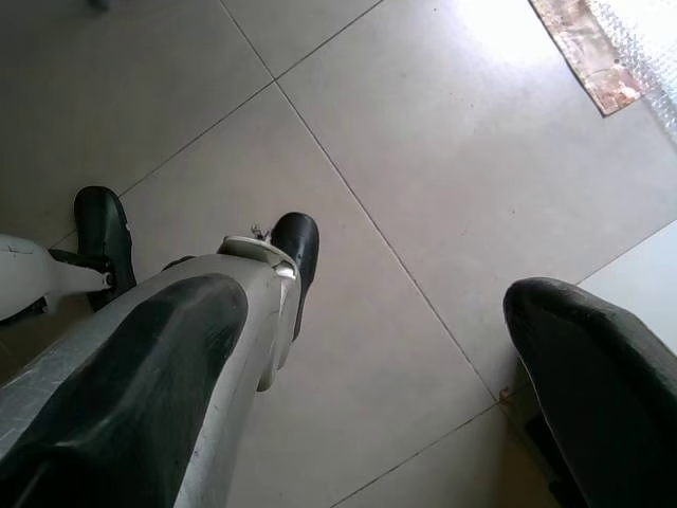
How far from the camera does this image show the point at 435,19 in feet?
1.972

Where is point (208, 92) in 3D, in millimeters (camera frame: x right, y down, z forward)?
(-189, -228, 618)

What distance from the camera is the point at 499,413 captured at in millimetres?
664

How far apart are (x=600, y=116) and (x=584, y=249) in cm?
19.0

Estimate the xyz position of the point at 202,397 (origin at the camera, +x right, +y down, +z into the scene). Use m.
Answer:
(-0.026, 0.028, 0.082)

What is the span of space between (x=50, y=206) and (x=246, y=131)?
1.049 feet

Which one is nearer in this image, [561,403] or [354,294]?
[561,403]

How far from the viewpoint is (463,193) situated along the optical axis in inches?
24.64

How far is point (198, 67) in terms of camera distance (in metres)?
0.614

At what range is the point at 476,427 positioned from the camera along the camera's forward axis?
66.7 centimetres

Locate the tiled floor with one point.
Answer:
[423, 139]

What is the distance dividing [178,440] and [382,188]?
57.7 centimetres

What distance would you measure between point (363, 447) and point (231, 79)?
0.591m

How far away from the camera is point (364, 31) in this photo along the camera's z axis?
1.985 feet

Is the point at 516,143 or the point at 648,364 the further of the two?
the point at 516,143

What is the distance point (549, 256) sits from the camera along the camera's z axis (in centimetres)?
63.2

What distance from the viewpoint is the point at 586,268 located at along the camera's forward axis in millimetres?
632

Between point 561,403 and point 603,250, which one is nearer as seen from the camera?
point 561,403
